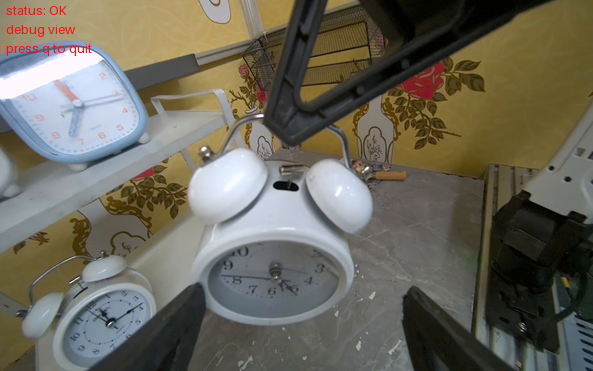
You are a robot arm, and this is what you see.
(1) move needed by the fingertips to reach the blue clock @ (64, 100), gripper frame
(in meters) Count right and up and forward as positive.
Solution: -0.209, 0.064, 0.133
